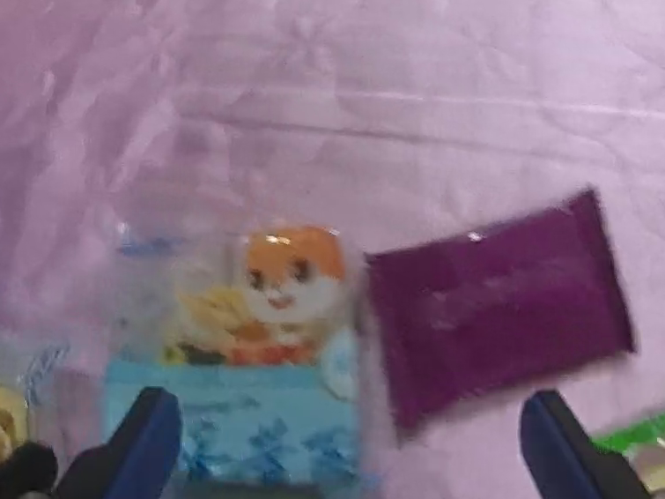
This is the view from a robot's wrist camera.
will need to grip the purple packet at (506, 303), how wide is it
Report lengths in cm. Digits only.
4.9
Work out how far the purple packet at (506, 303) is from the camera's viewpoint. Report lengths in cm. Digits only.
15.6
